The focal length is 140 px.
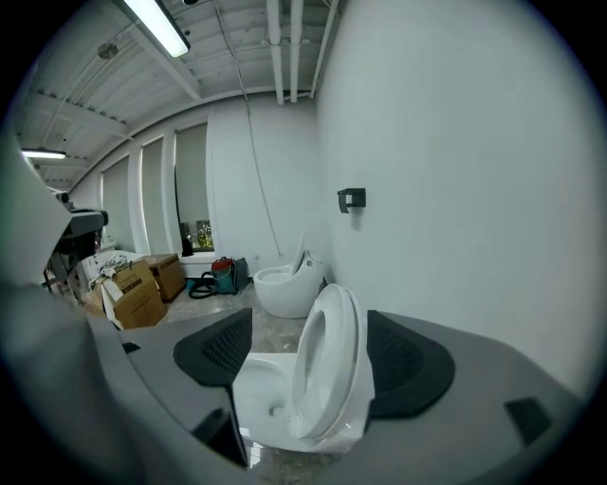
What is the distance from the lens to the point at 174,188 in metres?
1.817

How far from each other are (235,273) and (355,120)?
6.436 ft

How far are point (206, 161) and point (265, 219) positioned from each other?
4.014 ft

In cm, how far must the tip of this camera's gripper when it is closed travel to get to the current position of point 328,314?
19.4

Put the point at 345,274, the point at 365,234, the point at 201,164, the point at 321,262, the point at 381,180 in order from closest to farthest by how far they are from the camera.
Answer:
the point at 381,180 < the point at 365,234 < the point at 345,274 < the point at 321,262 < the point at 201,164

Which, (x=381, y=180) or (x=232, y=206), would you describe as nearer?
(x=381, y=180)

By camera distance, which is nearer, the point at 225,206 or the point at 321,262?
the point at 321,262

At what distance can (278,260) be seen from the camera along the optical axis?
2007 mm

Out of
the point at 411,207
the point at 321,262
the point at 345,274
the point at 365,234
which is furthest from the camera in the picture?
the point at 321,262

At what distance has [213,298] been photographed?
1580 millimetres

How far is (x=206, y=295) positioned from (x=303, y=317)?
134.8 cm

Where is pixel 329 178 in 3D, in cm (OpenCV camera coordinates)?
(25.4, -61.3, 136.4)

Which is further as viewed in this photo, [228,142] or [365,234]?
[228,142]

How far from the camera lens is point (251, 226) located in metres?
1.889

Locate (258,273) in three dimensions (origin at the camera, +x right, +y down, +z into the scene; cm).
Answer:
(-46.3, 34.4, 138.5)

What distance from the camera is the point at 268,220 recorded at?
6.177ft

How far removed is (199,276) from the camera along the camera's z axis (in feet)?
6.368

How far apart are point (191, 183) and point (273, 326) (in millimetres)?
2376

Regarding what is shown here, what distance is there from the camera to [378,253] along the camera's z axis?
2.071ft

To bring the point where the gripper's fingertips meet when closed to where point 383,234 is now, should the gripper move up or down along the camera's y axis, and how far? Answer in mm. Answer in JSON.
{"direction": "up", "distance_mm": 75}

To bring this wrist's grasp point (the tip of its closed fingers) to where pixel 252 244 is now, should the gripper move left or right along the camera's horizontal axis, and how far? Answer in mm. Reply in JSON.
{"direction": "left", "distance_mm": 718}

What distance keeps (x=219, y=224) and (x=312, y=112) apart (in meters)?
2.055

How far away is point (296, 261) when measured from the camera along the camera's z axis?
1149 millimetres

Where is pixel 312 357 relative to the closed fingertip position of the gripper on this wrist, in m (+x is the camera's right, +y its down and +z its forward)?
(0.038, 0.392, 0.338)

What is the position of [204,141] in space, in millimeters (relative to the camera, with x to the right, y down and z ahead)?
(-1568, -1537, 1708)

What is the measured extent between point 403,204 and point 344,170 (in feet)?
2.097

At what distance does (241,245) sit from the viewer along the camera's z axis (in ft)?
6.343
